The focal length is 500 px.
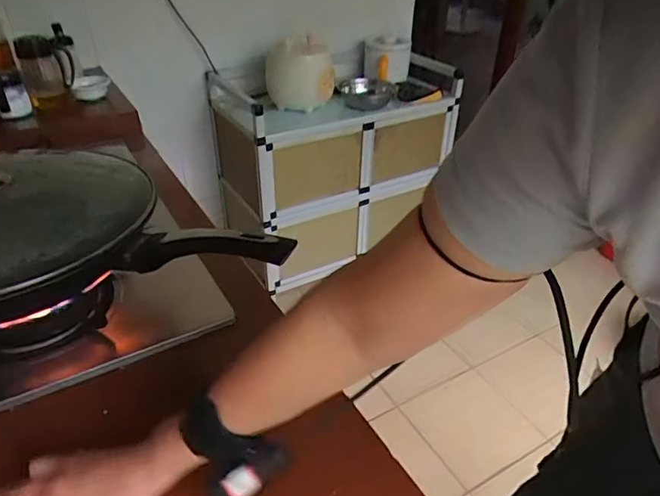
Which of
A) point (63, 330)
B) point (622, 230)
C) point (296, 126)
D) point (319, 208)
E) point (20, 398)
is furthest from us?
point (319, 208)

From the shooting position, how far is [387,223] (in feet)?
6.14

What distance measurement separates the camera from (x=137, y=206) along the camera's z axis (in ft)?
2.20

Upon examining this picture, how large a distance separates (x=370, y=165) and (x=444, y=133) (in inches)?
13.58

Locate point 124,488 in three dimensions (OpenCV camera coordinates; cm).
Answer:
(-16.6, 19.5, 40.3)

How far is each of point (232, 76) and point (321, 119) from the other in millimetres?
307

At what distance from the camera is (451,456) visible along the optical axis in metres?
1.35

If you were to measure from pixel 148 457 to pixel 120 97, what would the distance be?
1.11 metres

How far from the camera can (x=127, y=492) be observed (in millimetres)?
403

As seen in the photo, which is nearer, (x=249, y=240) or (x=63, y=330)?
(x=249, y=240)

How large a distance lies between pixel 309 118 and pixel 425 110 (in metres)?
0.45

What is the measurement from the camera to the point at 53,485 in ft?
1.34

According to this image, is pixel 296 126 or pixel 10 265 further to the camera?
pixel 296 126

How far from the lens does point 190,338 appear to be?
24.12 inches

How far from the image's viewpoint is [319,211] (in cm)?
171.4

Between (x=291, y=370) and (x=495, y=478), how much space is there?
1133mm

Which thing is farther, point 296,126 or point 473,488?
point 296,126

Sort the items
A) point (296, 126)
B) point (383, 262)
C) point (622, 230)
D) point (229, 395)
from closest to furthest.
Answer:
point (622, 230) < point (383, 262) < point (229, 395) < point (296, 126)

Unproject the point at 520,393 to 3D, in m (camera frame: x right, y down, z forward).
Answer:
(0.536, 0.409, 1.396)

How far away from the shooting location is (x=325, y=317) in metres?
0.36

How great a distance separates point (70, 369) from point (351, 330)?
0.44 meters

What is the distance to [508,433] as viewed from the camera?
1371 mm

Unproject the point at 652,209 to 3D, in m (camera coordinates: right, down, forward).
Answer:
(0.119, -0.014, 0.183)
